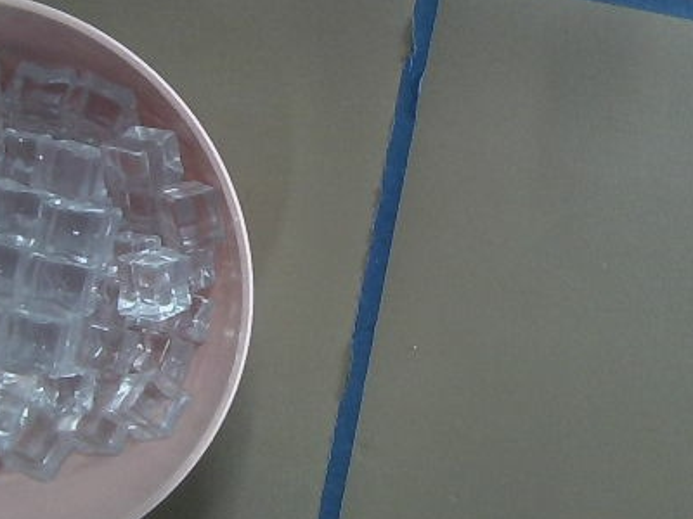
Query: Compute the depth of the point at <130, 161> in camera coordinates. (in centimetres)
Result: Around 32.2cm.
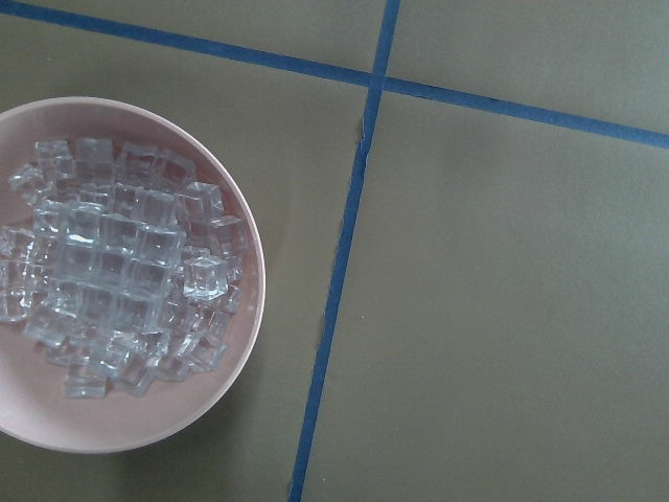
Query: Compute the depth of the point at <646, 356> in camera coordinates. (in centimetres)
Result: Around 38.1cm.
